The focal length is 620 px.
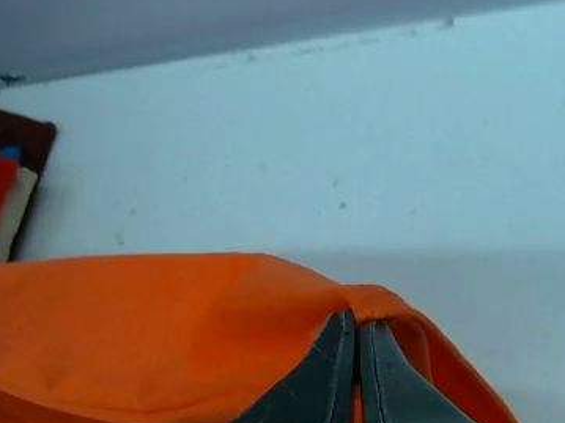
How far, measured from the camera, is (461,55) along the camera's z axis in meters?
0.597

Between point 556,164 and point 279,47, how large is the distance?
34.8cm

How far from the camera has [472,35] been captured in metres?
0.601

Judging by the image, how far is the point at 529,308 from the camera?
0.465 m

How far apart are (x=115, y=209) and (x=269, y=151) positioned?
0.198 metres

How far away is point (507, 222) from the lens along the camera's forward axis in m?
0.503

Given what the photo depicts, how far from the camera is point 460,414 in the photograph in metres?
0.075

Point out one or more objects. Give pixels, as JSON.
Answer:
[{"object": "orange cloth", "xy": [84, 329]}]

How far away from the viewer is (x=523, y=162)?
51.9 centimetres

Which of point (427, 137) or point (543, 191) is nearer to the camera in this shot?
point (543, 191)

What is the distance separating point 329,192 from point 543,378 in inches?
10.40

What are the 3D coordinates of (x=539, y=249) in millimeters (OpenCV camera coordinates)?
(209, 30, 482)

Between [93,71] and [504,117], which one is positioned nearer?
[504,117]

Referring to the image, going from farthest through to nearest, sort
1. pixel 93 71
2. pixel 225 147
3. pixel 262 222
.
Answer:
pixel 93 71, pixel 225 147, pixel 262 222

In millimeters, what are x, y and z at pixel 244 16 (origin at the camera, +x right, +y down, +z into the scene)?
(-40, -220, 726)

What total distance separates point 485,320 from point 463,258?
5.7 centimetres

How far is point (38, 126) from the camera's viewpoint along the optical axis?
2.733 ft

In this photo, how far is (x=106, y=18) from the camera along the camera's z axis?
78.2 centimetres
